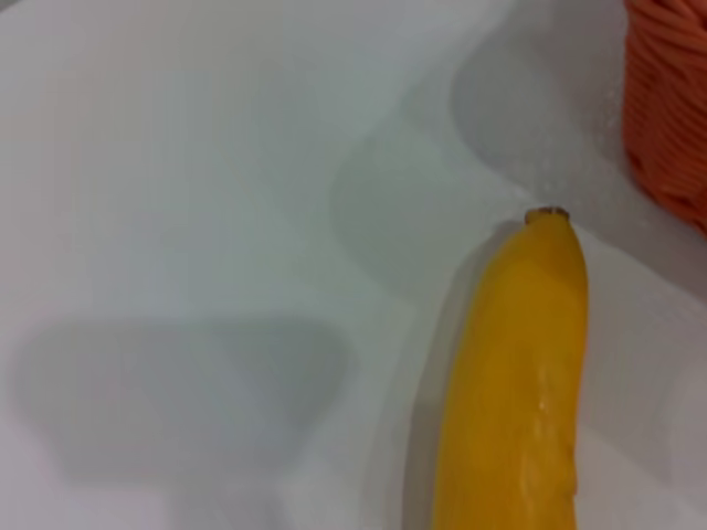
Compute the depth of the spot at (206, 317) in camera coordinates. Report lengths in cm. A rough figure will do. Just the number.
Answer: 23
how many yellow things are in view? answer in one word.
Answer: one
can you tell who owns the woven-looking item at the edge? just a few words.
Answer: can't tell from a photo
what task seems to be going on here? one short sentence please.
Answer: it might be picking up the banana and putting it in the basket, though no grasp is visible yet.
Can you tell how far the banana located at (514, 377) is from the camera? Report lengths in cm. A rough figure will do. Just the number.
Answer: 19
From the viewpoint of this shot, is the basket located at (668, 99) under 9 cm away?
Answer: No.
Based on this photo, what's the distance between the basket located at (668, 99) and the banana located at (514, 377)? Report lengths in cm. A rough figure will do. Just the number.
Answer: 9
